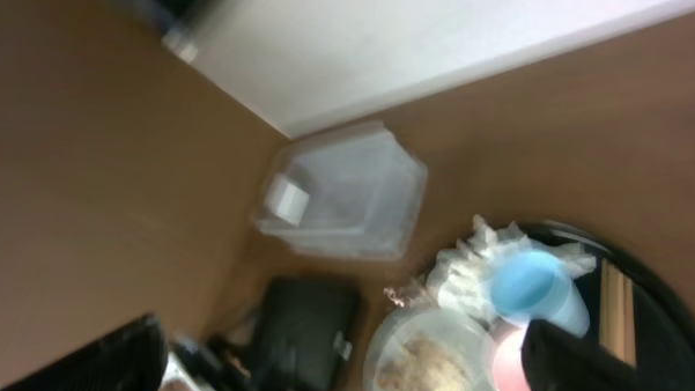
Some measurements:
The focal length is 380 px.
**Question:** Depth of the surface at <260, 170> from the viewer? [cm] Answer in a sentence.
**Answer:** It's 109.0 centimeters away.

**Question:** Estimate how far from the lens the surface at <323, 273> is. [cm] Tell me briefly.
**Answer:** 73.1 centimeters, roughly.

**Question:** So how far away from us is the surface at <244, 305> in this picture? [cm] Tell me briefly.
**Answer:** About 87.8 centimeters from the camera.

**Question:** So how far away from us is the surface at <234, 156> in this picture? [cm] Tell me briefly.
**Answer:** 103.7 centimeters or so.

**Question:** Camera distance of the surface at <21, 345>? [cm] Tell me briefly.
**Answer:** Maybe 72.3 centimeters.

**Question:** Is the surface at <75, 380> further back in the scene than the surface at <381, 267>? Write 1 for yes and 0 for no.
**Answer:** 0

